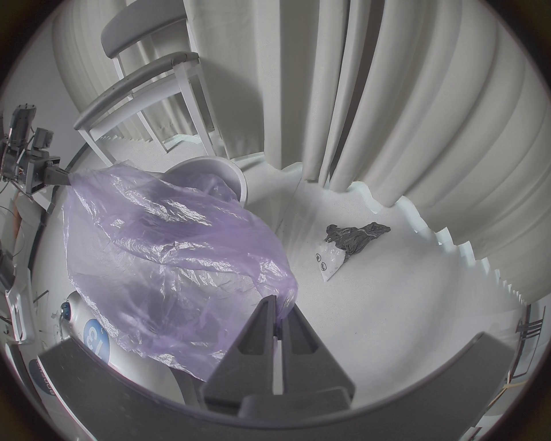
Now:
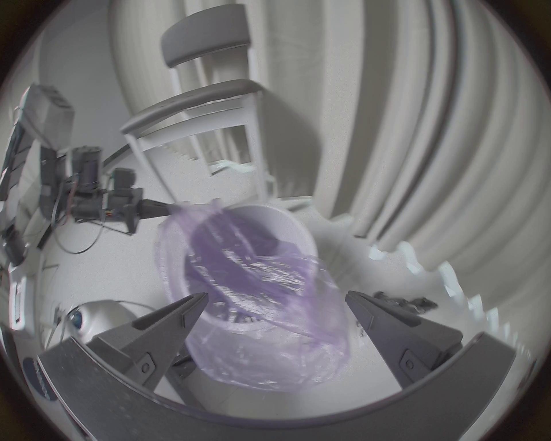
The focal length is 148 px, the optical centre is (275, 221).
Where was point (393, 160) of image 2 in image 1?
[322, 98]
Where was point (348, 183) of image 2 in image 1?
[290, 130]
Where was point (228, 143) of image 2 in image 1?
[178, 117]
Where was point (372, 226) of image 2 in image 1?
[320, 168]
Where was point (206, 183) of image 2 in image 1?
[163, 161]
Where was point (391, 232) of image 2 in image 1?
[337, 170]
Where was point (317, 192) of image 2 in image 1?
[265, 146]
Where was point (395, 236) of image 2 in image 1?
[341, 173]
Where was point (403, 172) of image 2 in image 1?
[334, 108]
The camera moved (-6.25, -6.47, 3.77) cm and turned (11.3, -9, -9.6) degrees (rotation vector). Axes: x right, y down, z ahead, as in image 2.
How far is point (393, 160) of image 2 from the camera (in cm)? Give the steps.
Same point in image 1: (322, 98)
Lens distortion: too large to triangulate
Depth by eye ≈ 25.1 cm
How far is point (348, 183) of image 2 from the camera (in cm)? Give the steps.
Same point in image 1: (290, 130)
Lens distortion: too large to triangulate
Depth by eye ≈ 40.4 cm
